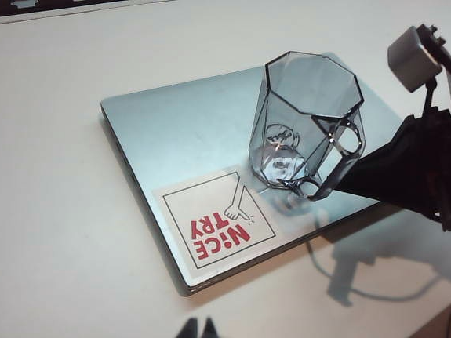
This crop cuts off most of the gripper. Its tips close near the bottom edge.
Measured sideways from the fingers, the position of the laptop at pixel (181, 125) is five centimetres left.
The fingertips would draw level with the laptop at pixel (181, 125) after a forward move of thirty centimetres.
